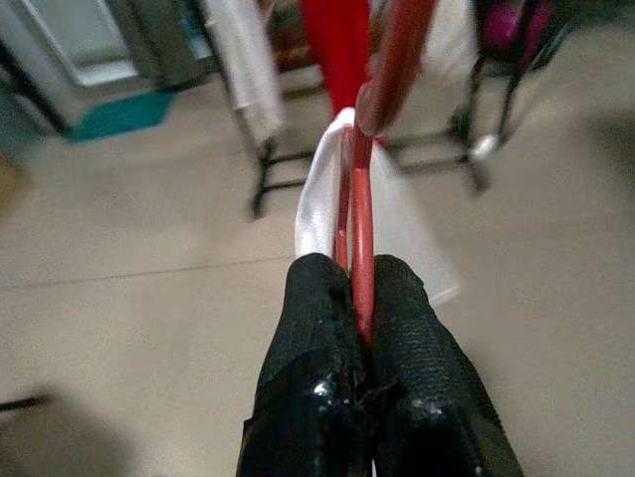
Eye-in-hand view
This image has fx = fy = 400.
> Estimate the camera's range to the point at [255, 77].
104.0 centimetres
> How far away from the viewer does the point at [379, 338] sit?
6.6 centimetres
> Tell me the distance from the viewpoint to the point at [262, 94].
106.5 centimetres
